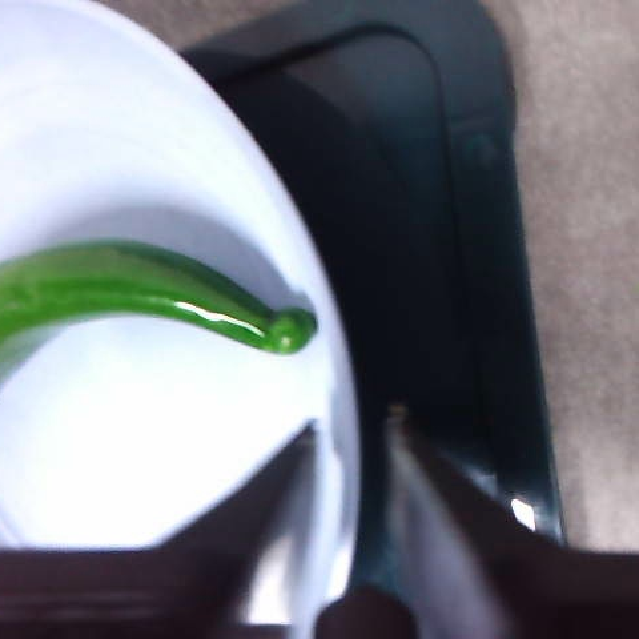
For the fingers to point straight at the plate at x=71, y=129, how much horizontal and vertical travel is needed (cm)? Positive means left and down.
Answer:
[7.7, -6.1]
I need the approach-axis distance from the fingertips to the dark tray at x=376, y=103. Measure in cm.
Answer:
3.8
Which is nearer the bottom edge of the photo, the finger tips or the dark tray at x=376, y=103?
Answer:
the finger tips
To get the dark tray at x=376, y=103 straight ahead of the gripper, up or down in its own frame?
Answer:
up
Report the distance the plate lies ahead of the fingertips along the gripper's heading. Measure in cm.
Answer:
6.5
